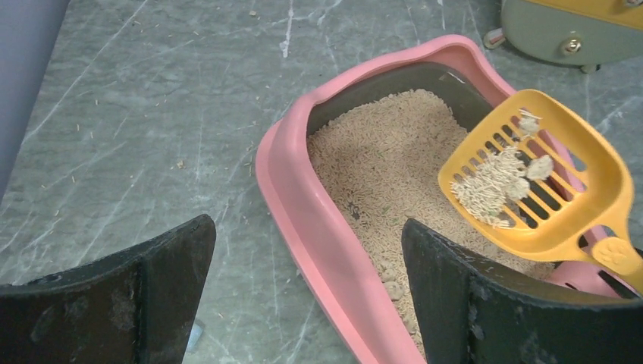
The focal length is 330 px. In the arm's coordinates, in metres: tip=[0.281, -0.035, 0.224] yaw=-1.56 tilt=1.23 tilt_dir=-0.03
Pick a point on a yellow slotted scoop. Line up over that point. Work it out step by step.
Yellow slotted scoop: at (541, 240)
Going straight down, the gripper lands at: (287, 265)
Error right in the picture ≈ 0.191 m
Error up in the picture ≈ 0.012 m
Picture right, in the arm's axes = (cos(yaw), sin(yaw)) = (cos(-1.56), sin(-1.56)) = (0.011, -1.000)
Picture up, in the arm's axes = (-sin(yaw), cos(yaw)) = (1.000, 0.011)
Move = error right · picture right + error up · picture up = 0.191 · (0.011, -1.000) + 0.012 · (1.000, 0.011) = (0.014, -0.191) m
New position = tip + move = (0.281, -0.035) + (0.014, -0.191) = (0.295, -0.226) m
Length of the move = √(0.014² + (-0.191)²) = 0.192 m
Lined up to begin with (within 0.02 m)? 0.192 ≥ 0.02, so no
